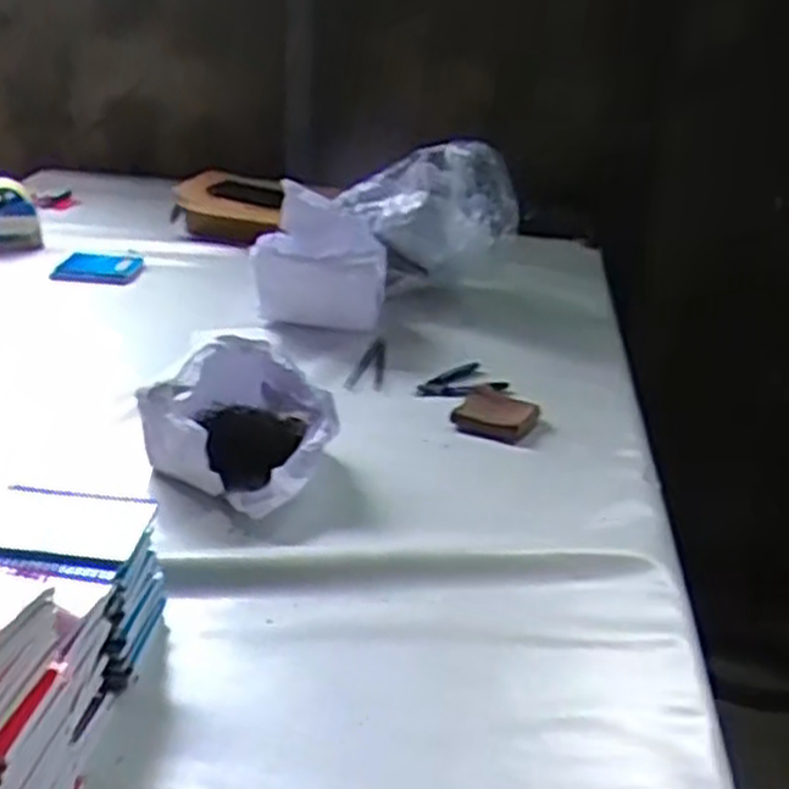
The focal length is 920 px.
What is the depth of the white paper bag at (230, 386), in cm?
97.5
